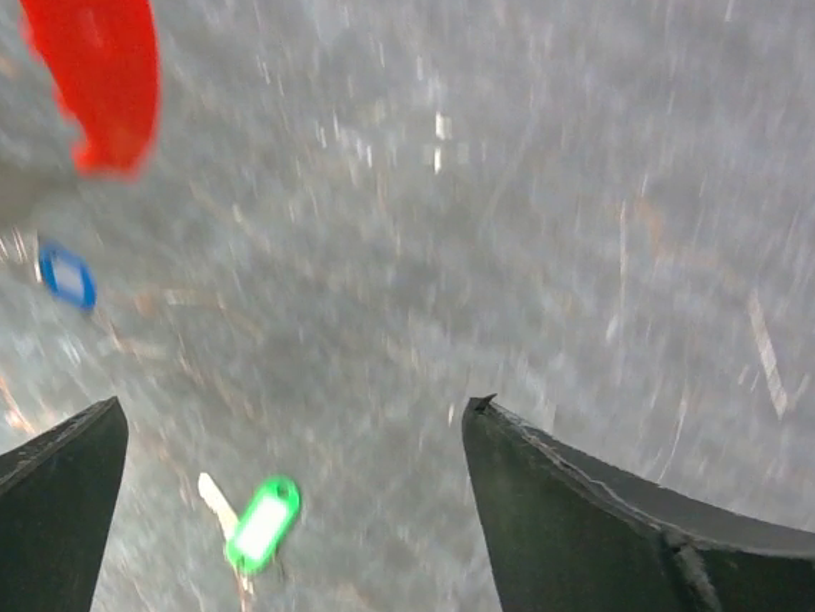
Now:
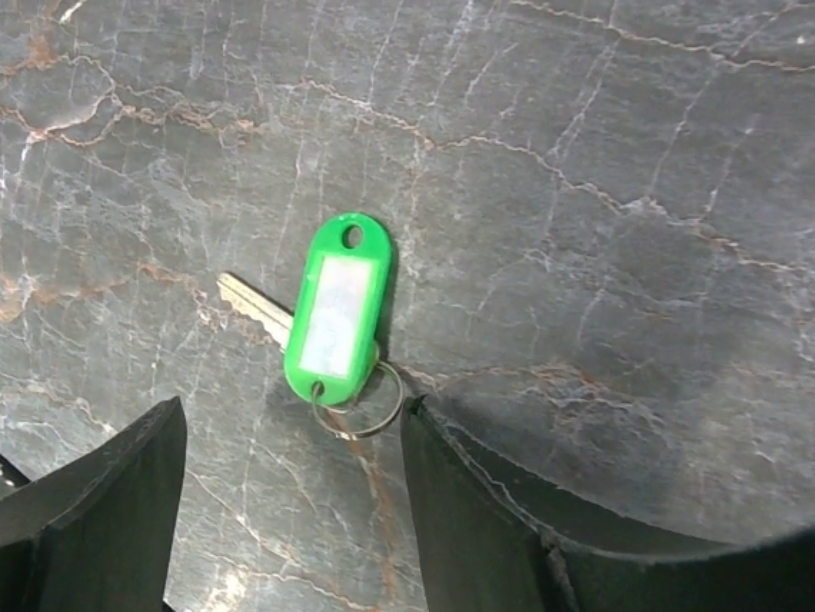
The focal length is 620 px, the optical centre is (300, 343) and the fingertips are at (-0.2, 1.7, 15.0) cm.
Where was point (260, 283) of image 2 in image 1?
[225, 493]
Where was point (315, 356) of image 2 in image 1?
[246, 544]
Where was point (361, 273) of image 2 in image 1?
[281, 511]
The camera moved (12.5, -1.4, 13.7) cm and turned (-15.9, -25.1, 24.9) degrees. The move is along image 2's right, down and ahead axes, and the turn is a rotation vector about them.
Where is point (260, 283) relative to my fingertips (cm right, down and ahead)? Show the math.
Same point in image 1: (225, 493)
Lens distortion: small
Without the rotation = (225, 493) rotated by (15.9, 25.1, -24.9) degrees = (531, 282)
Shift in x = 531 - 260 = 271 px
Pixels from centre = 531 - 300 = 231 px
Depth = (focal length * move right - pixels from centre * move ahead) / shift = (620 * 12.5 - 231 * 13.7) / 271 = (7750 - 3164.7) / 271 = 4585.3 / 271 = 16.9 cm
Right of the camera = (x - centre x) * depth / focal length = (260 - 300) * 16.9 / 620 = -1.1 cm
Down from the camera = (y - centre y) * depth / focal length = (283 - 343) * 16.9 / 620 = -1.6 cm
From the fingertips = (right, down, depth) - fingertips = (-1.1, -1.6, 16.9) - (-0.2, 1.7, 15.0) = (-0.9, -3.3, 1.9) cm
Between the fingers? no
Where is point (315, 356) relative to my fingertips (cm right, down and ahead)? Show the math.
Same point in image 1: (246, 544)
Lens distortion: small
Without the rotation = (246, 544) rotated by (15.9, 25.1, -24.9) degrees = (574, 320)
Shift in x = 574 - 315 = 259 px
Pixels from centre = 574 - 300 = 274 px
Depth = (focal length * move right - pixels from centre * move ahead) / shift = (620 * 12.5 - 274 * 13.7) / 259 = (7750 - 3753.8) / 259 = 3996.2 / 259 = 15.4 cm
Right of the camera = (x - centre x) * depth / focal length = (315 - 300) * 15.4 / 620 = 0.4 cm
Down from the camera = (y - centre y) * depth / focal length = (356 - 343) * 15.4 / 620 = 0.3 cm
From the fingertips = (right, down, depth) - fingertips = (0.4, 0.3, 15.4) - (-0.2, 1.7, 15.0) = (0.6, -1.4, 0.4) cm
Between the fingers? maybe
